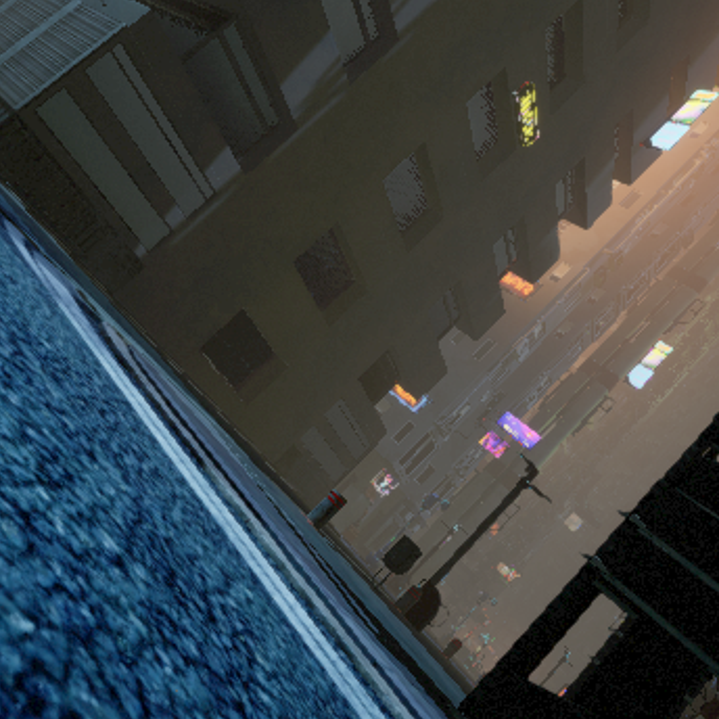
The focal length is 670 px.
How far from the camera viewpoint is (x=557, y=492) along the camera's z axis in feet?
212

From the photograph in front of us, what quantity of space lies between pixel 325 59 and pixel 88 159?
5.18 metres

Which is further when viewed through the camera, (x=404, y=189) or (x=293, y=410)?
(x=293, y=410)

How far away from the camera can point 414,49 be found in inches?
557

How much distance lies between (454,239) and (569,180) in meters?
6.57

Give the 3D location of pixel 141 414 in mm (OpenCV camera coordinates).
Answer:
(-1023, 250, 3083)

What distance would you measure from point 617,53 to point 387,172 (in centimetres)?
937

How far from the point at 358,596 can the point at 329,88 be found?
10246mm

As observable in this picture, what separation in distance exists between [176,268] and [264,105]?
12.4 feet

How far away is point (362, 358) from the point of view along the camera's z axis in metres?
20.1

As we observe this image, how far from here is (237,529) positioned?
3.03 metres

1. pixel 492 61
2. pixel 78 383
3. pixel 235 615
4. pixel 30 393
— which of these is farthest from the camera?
pixel 492 61

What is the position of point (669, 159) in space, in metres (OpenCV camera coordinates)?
(17.00, -11.41, 39.17)

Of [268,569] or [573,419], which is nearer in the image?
[268,569]

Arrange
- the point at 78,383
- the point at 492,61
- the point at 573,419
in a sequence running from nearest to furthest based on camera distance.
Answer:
1. the point at 78,383
2. the point at 492,61
3. the point at 573,419

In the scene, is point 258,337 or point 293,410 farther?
point 293,410

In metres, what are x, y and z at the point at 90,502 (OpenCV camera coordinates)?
(-0.56, 0.29, 1.38)

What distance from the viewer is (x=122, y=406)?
276cm

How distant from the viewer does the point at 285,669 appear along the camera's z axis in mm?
1858

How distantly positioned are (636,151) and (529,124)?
7.91 metres

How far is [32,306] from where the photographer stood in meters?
2.63

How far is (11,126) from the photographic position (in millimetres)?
9009

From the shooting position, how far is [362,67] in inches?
535
